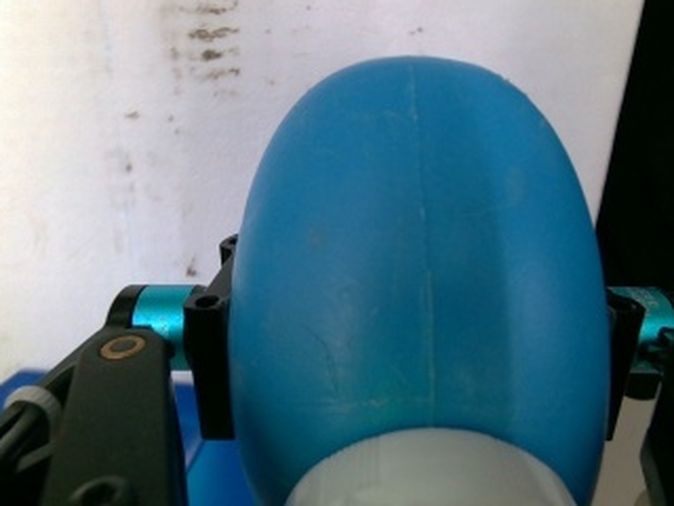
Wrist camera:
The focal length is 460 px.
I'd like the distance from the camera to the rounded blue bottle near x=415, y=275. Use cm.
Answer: 7
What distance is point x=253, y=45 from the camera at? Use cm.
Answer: 26
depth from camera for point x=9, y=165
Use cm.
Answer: 29
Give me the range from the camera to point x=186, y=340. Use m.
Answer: 0.08
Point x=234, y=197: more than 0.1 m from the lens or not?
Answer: yes
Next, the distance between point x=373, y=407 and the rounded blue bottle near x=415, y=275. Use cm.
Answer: 2
